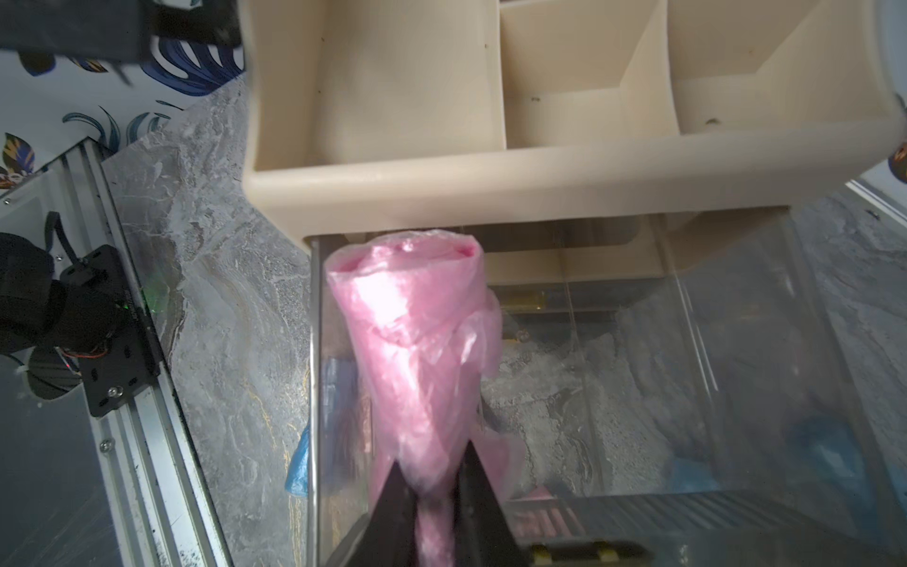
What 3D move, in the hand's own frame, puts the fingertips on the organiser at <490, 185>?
right by 0.6 inches, then up by 2.6 inches, then forward by 1.7 inches

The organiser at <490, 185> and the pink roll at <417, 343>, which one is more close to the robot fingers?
the pink roll

